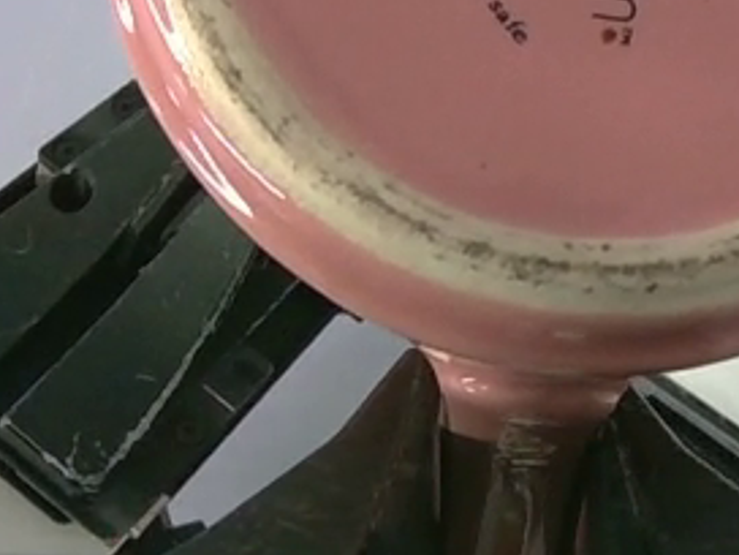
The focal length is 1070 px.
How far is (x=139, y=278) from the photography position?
216 millimetres

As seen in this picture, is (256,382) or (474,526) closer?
(474,526)

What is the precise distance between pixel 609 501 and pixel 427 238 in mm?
36

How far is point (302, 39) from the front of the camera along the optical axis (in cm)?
9.7

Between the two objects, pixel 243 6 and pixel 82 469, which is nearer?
pixel 243 6

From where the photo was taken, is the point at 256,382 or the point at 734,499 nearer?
the point at 734,499

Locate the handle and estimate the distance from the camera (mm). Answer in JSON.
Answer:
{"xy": [517, 499], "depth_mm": 126}

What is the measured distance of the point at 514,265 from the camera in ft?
0.303

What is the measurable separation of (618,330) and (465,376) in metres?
0.027

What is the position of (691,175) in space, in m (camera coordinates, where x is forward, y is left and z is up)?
(0.093, -0.029, 0.009)

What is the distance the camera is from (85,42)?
2.114 feet

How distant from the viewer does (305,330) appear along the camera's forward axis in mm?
247

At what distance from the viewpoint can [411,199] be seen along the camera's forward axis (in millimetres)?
94

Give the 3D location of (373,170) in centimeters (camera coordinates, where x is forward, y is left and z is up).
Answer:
(9.4, -0.1, 0.9)

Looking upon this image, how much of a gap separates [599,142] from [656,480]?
0.030 metres

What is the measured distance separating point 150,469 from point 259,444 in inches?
22.75

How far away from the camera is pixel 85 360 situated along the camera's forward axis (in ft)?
0.695

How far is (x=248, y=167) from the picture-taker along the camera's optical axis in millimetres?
95
